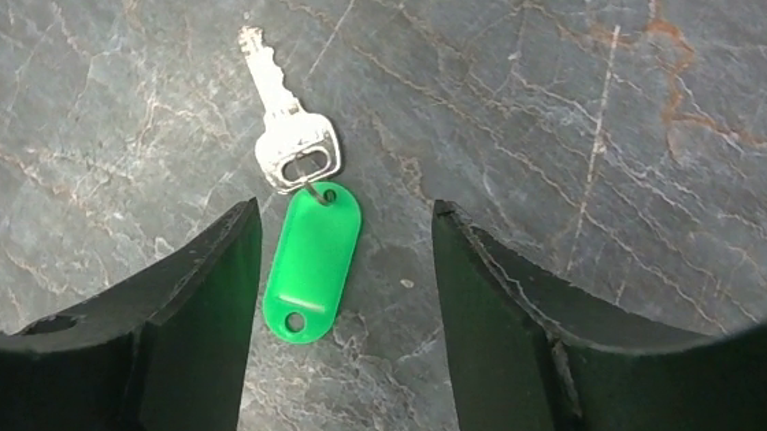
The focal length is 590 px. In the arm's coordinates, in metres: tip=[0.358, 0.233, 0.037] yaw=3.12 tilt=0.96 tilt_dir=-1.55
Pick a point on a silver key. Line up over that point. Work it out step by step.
Silver key: pixel (300, 134)
Where the gripper would land: (351, 209)
Error right in the picture: about -0.015 m
Error up in the picture: about 0.022 m
Picture right, in the arm's axes = (cos(yaw), sin(yaw)) = (cos(3.12), sin(3.12)) = (-1.000, 0.022)
Picture up, in the arm's axes = (-sin(yaw), cos(yaw)) = (-0.022, -1.000)
Move = error right * picture right + error up * picture up = -0.015 * (-1.000, 0.022) + 0.022 * (-0.022, -1.000) = (0.015, -0.022) m
Target = tip + move = (0.358, 0.233) + (0.015, -0.022) = (0.373, 0.211) m
Distance to move = sqrt(0.015^2 + (-0.022)^2) = 0.027 m
Already lined up (within 0.02 m)? 0.027 >= 0.02, so no
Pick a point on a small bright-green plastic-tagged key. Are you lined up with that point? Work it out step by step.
Small bright-green plastic-tagged key: pixel (319, 227)
Where the gripper would land: (351, 209)
Error right in the picture: about -0.009 m
Error up in the picture: about -0.005 m
Picture right, in the arm's axes = (cos(yaw), sin(yaw)) = (cos(3.12), sin(3.12)) = (-1.000, 0.022)
Picture up, in the arm's axes = (-sin(yaw), cos(yaw)) = (-0.022, -1.000)
Move = error right * picture right + error up * picture up = -0.009 * (-1.000, 0.022) + (-0.005) * (-0.022, -1.000) = (0.009, 0.005) m
Target = tip + move = (0.358, 0.233) + (0.009, 0.005) = (0.367, 0.238) m
Distance to move = sqrt(0.009^2 + 0.005^2) = 0.010 m
Lined up (within 0.02 m)? 0.010 < 0.02, so yes
